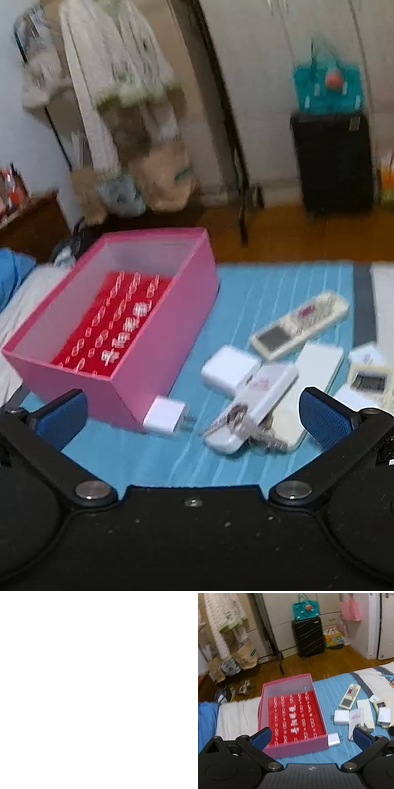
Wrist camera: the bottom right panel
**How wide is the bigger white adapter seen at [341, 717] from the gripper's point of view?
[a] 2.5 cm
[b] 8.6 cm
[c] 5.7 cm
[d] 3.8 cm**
c

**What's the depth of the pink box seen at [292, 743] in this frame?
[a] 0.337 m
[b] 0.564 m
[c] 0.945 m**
a

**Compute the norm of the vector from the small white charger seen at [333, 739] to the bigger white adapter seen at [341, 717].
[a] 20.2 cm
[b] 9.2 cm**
b

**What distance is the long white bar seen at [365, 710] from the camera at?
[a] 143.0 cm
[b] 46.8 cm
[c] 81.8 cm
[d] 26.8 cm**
b

